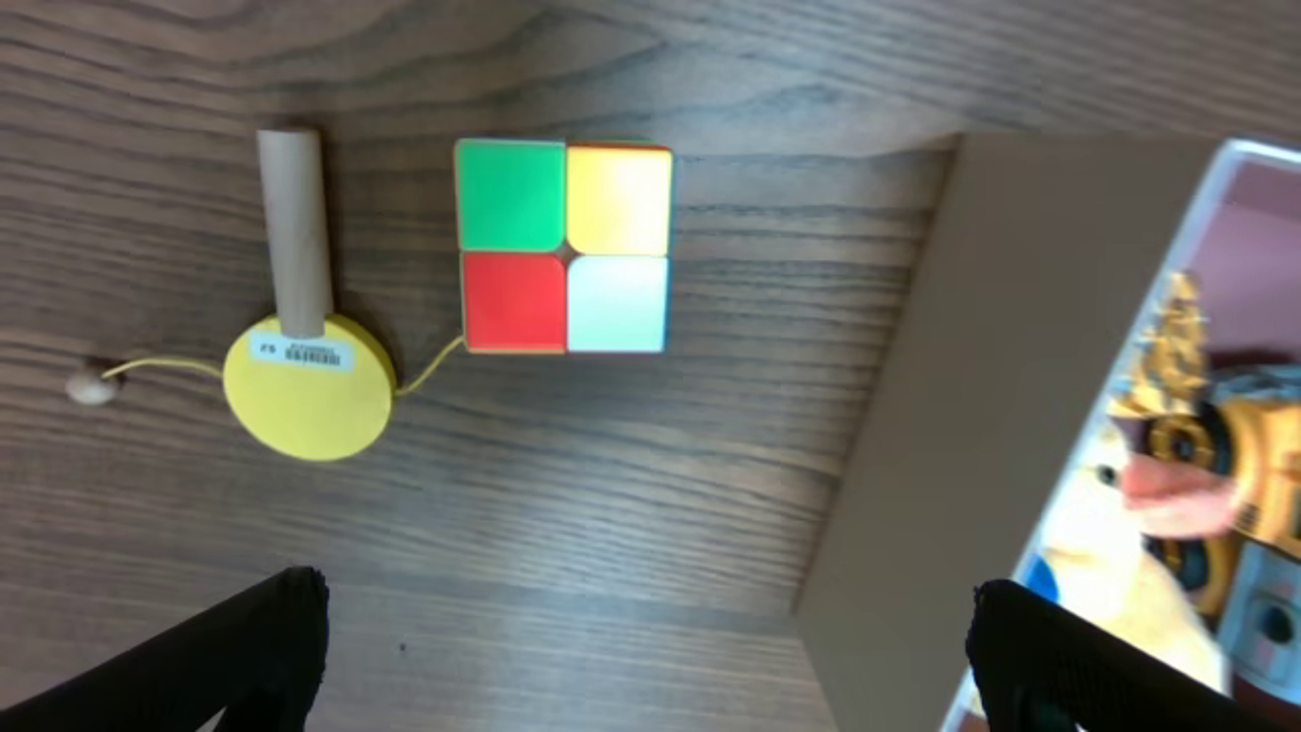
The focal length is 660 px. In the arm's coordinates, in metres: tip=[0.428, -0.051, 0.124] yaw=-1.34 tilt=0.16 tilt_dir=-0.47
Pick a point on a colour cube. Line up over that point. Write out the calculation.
Colour cube: pixel (562, 204)
Where the gripper would land: (608, 344)
Error right in the picture ≈ -0.012 m
Error up in the picture ≈ 0.049 m
Picture right, in the arm's axes = (cos(yaw), sin(yaw)) = (cos(-1.34), sin(-1.34)) = (0.229, -0.973)
Picture up, in the arm's axes = (-sin(yaw), cos(yaw)) = (0.973, 0.229)
Move = error right * picture right + error up * picture up = -0.012 * (0.229, -0.973) + 0.049 * (0.973, 0.229) = (0.045, 0.023) m
Target = tip + move = (0.428, -0.051) + (0.045, 0.023) = (0.473, -0.028) m
Length of the move = sqrt(0.045^2 + 0.023^2) = 0.051 m
Lined up already (within 0.02 m)? 0.051 >= 0.02, so no
